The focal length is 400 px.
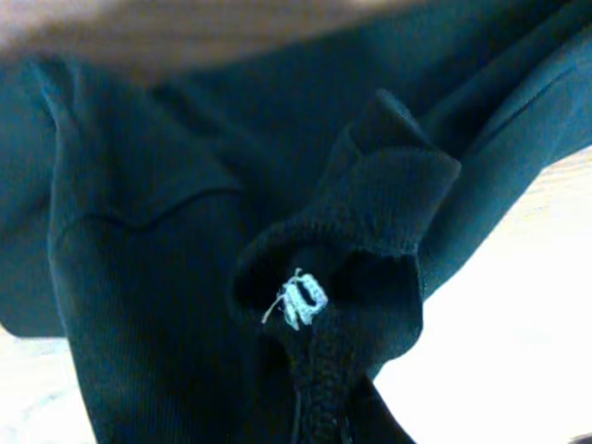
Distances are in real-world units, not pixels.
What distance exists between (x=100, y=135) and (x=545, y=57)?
0.818 ft

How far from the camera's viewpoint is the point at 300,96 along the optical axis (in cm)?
22.9

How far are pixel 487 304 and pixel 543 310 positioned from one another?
1.97 inches

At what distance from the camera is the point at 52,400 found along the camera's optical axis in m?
0.29

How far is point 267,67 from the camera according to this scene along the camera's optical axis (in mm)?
223

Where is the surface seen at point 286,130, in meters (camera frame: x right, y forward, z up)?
(-0.005, 0.235, 0.054)

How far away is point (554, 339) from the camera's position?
31.6 centimetres

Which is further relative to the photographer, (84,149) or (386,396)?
(386,396)

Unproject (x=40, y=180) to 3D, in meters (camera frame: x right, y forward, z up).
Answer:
(-0.145, 0.233, 0.023)

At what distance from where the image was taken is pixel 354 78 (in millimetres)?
228

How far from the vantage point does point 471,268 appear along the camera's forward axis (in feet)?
0.93

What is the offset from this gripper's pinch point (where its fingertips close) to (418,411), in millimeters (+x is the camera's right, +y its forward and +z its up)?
(99, 235, -126)

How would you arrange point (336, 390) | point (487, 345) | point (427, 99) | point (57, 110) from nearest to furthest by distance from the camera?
point (336, 390), point (57, 110), point (427, 99), point (487, 345)

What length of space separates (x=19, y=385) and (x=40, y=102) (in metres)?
0.20

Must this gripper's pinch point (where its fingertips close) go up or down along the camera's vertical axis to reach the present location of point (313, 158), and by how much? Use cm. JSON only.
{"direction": "up", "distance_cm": 7.1}

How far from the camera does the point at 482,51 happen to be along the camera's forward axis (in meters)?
0.23

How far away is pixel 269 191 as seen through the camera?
237mm

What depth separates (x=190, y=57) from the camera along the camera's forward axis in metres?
0.22

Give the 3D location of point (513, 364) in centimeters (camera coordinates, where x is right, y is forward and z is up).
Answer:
(18.1, 32.2, -11.9)

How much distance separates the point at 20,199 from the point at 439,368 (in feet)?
1.03

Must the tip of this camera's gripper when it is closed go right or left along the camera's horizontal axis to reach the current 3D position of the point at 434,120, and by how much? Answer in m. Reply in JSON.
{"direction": "right", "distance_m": 0.077}

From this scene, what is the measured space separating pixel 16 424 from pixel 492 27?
41.3 centimetres

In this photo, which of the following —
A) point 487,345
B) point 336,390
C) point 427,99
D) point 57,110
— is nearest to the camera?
point 336,390

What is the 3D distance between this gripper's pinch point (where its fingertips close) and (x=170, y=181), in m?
0.17

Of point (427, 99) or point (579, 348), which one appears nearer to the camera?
point (427, 99)

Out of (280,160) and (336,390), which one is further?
(280,160)

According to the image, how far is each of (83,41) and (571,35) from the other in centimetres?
26.6
